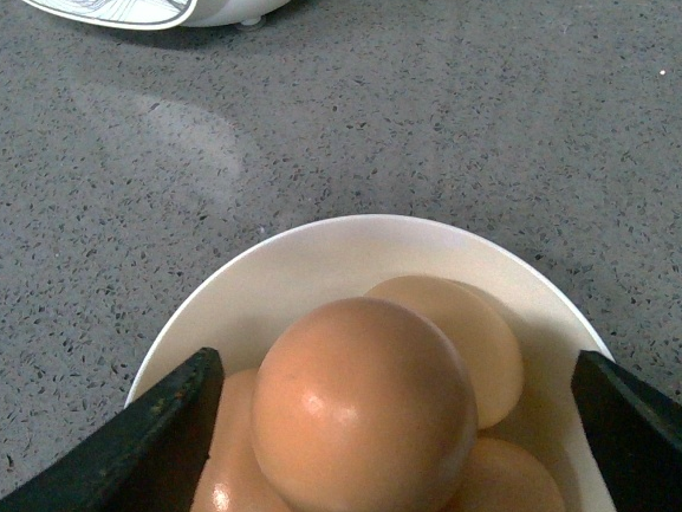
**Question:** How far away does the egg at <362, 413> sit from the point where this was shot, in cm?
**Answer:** 7.3 centimeters

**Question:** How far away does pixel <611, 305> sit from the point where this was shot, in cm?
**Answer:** 16.6 centimeters

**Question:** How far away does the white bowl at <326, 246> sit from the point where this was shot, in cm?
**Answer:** 13.8 centimeters

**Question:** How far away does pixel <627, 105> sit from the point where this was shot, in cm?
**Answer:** 22.2 centimeters

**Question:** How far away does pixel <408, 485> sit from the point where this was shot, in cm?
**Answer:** 7.4 centimeters

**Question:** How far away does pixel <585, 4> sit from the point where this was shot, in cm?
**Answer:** 27.1 centimeters

